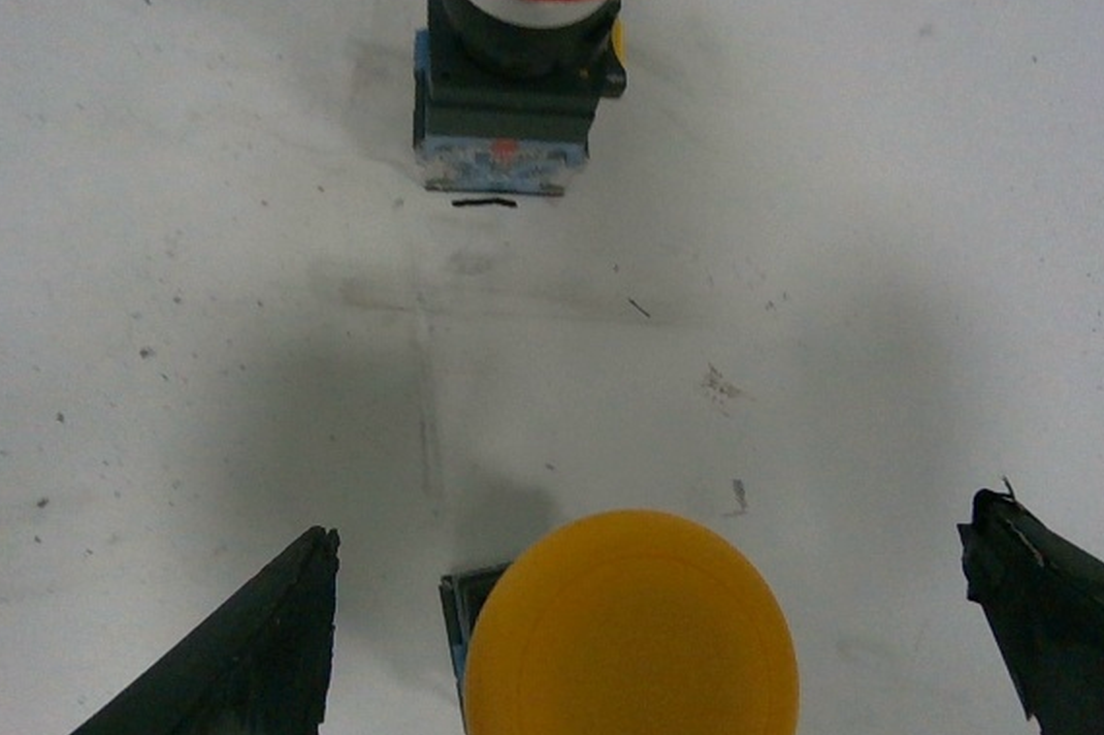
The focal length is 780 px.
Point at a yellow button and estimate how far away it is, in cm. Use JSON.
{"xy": [631, 664], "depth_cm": 8.6}
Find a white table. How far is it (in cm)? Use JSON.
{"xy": [909, 173], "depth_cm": 20.6}
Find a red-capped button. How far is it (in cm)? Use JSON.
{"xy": [528, 20], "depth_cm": 12.6}
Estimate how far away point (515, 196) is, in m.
0.184
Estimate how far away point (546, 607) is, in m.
0.087
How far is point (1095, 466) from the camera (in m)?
0.194
